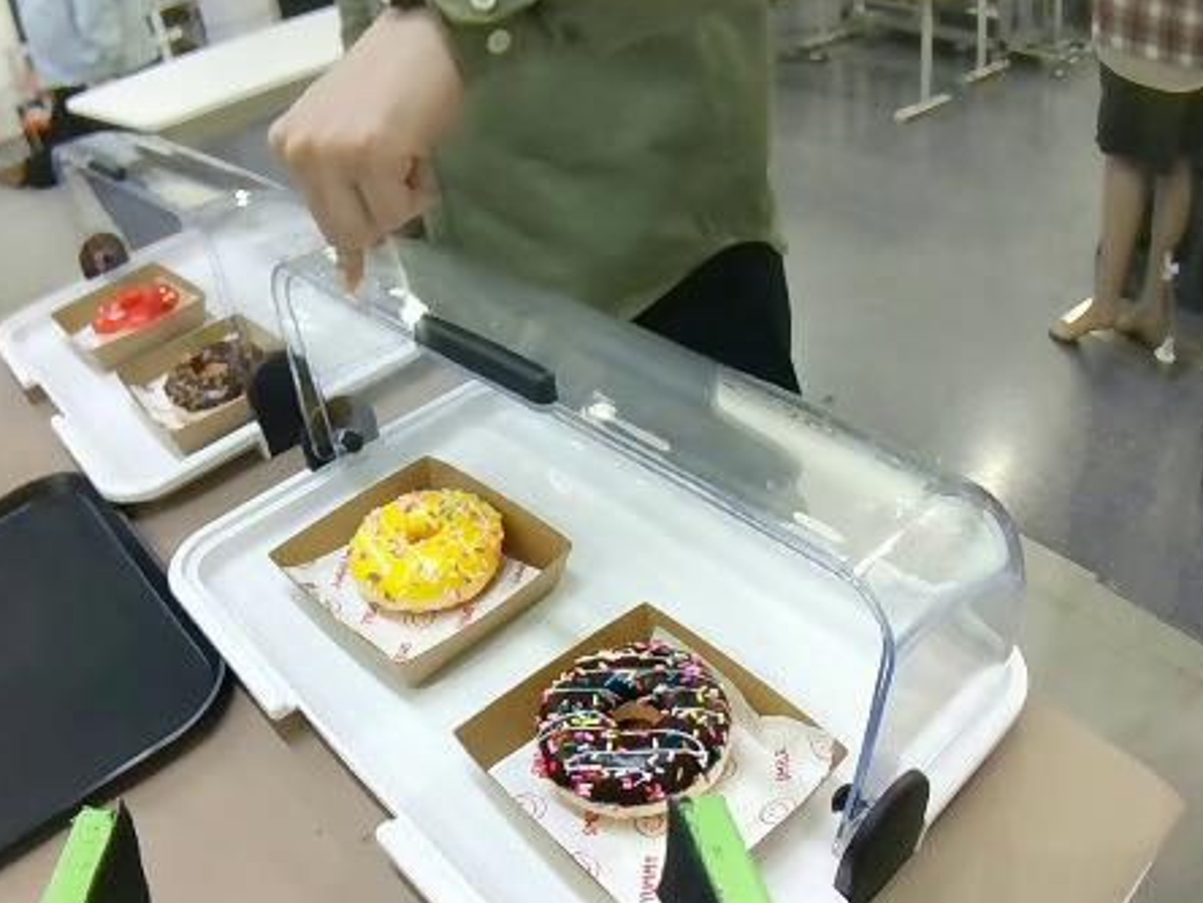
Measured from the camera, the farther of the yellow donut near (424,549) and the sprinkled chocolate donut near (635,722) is the yellow donut.
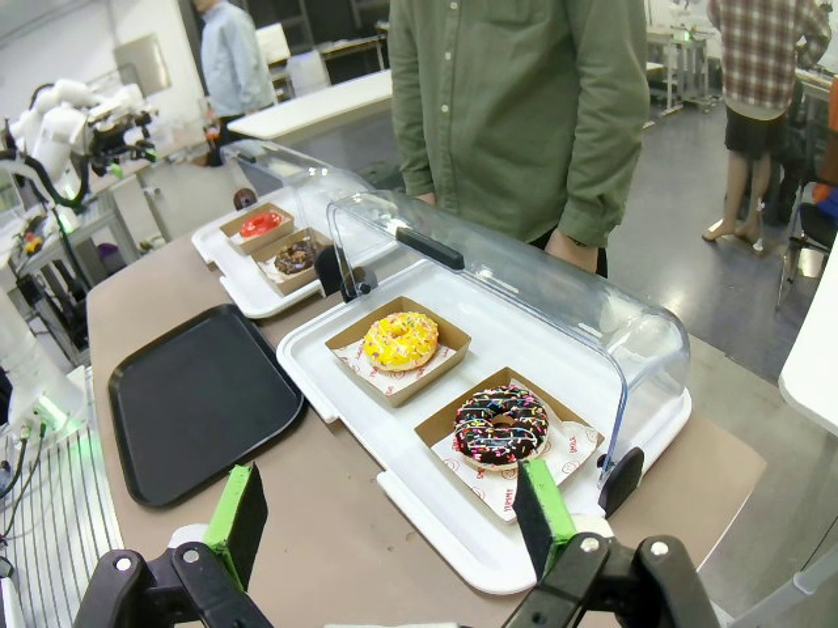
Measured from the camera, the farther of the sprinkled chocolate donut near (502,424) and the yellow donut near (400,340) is the yellow donut.
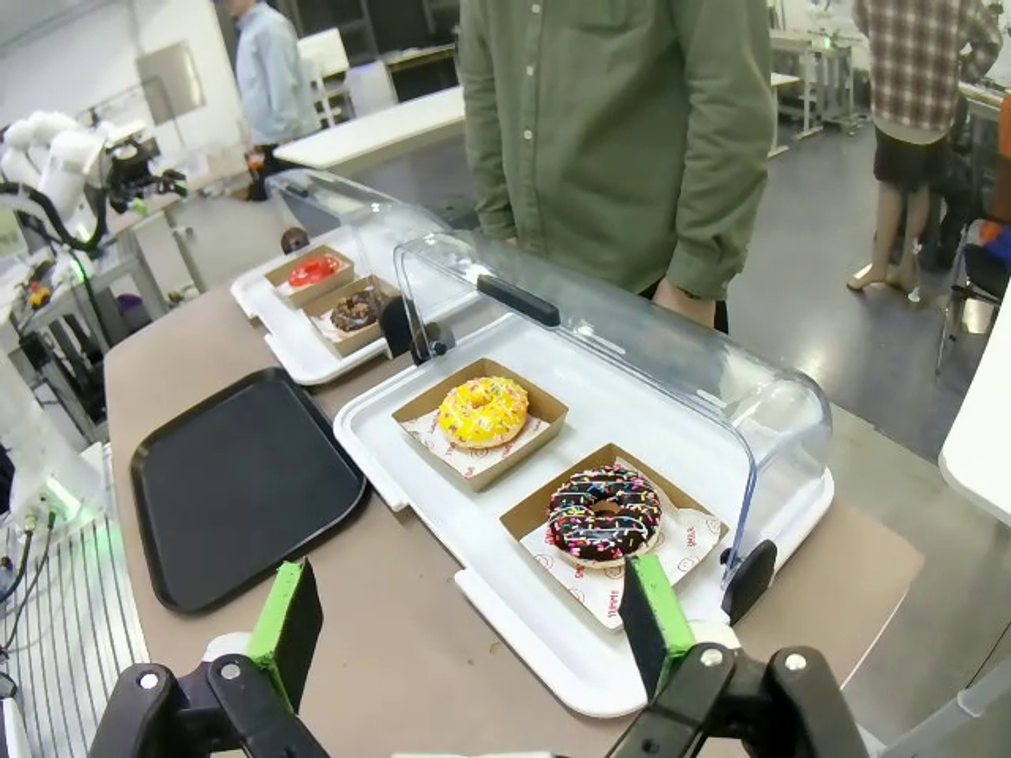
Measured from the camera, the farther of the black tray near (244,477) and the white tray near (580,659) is the black tray.
